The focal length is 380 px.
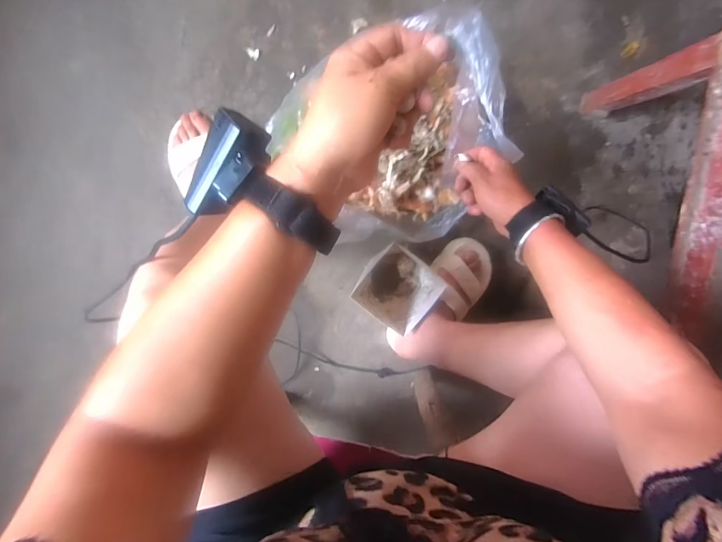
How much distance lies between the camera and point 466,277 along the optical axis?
71.3 cm

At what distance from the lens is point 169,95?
67.8 cm

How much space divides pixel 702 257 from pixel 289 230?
0.508m

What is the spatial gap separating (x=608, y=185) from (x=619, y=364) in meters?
0.573

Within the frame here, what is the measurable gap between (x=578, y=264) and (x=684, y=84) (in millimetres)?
382

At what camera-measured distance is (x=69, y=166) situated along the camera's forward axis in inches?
27.67

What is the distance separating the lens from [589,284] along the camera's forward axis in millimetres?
350

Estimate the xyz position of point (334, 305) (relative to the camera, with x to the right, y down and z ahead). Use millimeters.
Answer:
(-51, 67, 777)

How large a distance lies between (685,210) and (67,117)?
96.8 cm

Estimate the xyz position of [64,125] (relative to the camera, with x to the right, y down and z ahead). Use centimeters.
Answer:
(-51.7, -25.5, 68.4)

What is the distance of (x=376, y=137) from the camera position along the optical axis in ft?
0.834

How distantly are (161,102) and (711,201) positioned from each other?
836mm

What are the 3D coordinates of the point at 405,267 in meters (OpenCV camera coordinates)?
(0.087, -0.008, 0.732)

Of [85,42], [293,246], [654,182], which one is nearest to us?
[293,246]

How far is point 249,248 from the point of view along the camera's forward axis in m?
0.243

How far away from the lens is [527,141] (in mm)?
736

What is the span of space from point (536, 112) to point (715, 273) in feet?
1.406

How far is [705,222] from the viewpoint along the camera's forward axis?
445 millimetres

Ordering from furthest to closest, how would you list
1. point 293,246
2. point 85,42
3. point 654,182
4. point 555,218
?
point 654,182 > point 85,42 > point 555,218 > point 293,246

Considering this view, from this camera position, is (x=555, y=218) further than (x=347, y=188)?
Yes

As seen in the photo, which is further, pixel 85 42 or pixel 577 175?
pixel 577 175

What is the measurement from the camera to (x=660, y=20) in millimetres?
689
